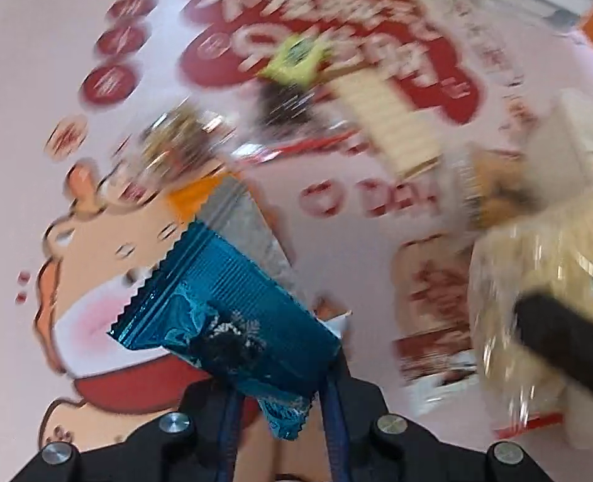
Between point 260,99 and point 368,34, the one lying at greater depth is point 368,34.
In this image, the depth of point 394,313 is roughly 24.2 cm.
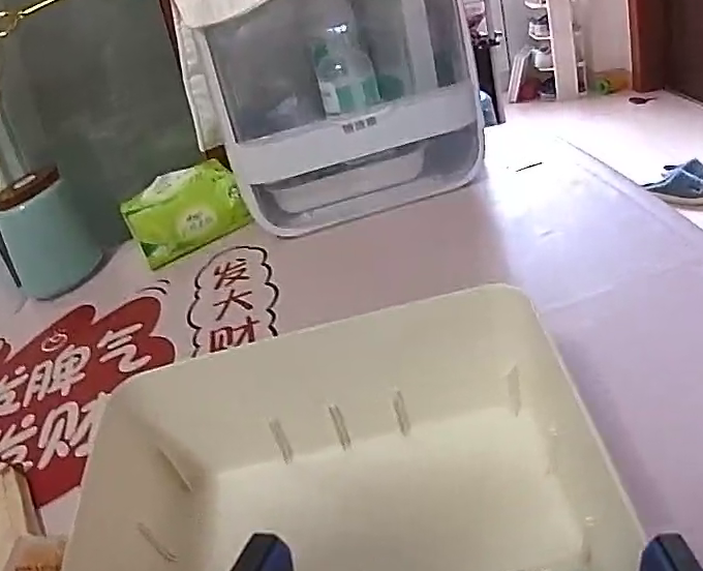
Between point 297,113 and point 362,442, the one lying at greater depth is point 297,113.
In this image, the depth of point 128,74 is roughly 69.3 cm.
